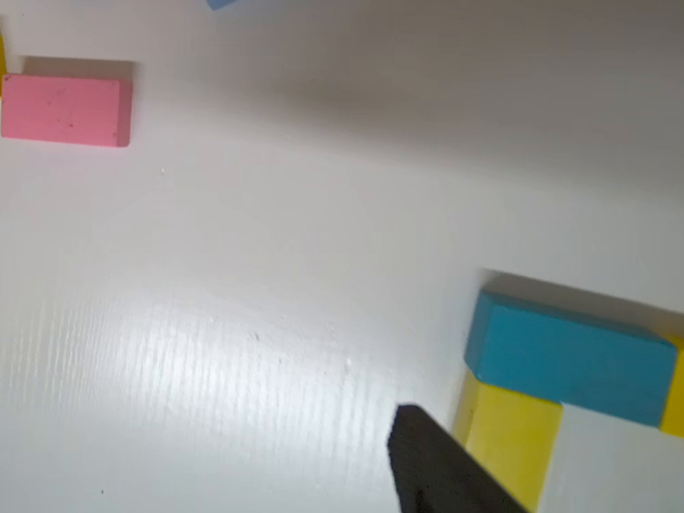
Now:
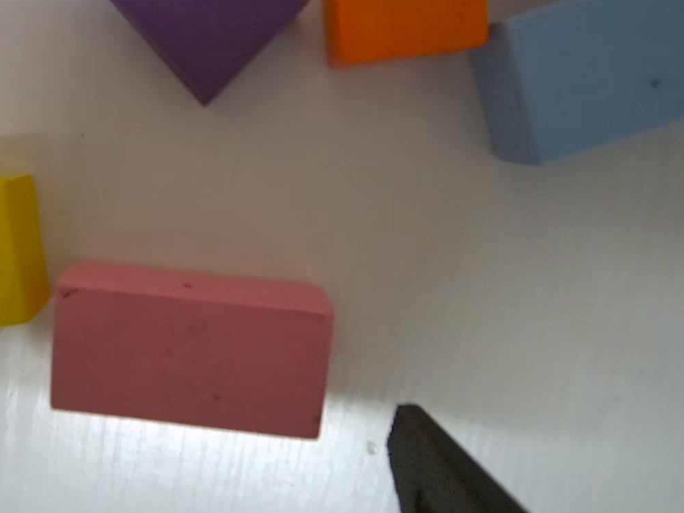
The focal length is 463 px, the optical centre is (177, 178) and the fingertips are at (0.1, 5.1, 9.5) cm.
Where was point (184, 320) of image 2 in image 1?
[55, 88]
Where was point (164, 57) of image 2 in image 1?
out of view
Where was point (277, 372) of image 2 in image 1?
[97, 110]
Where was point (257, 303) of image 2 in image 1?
[86, 72]
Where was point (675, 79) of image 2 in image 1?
out of view
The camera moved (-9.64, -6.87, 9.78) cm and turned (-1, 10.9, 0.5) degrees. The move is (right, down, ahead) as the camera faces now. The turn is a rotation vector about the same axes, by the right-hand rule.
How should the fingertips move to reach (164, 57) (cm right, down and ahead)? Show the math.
Same point in image 1: out of view, so can't triangulate
Estimated depth: about 9.4 cm
Right of the camera: about -0.3 cm
Down from the camera: about -2.3 cm
From the fingertips = (right, down, depth) - fingertips = (-0.3, -2.3, 9.4) - (0.1, 5.1, 9.5) = (-0.4, -7.4, -0.1) cm
If I closed now, would that point be between the fingertips? no
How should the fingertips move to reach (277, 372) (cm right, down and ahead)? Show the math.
Same point in image 1: (97, 110)
Lens distortion: small
Corrected for the turn = (97, 110) rotated by (1, -10.9, -0.5) degrees = (1, 99)
Disparity in x = 1 - 277 = -276 px
Pixels from centre = 1 - 177 = -176 px
Depth = (focal length * move right - pixels from centre * move ahead) / disparity = (463 * (-9.64) - (-176) * 9.78) / (-276) = (-4463.32 - (-1721.28)) / (-276) = -2742.04 / (-276) = 9.9 cm
Right of the camera: about 2.2 cm
Down from the camera: about 3.9 cm
From the fingertips = (right, down, depth) - fingertips = (2.2, 3.9, 9.9) - (0.1, 5.1, 9.5) = (2.1, -1.2, 0.4) cm
If I closed now, would that point be between the fingertips? maybe
